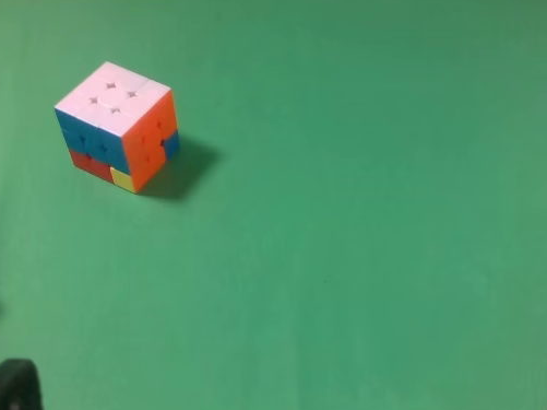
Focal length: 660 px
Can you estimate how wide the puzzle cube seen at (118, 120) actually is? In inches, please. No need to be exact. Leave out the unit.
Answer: 3
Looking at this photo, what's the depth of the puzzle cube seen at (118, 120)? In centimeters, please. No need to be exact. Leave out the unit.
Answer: 43
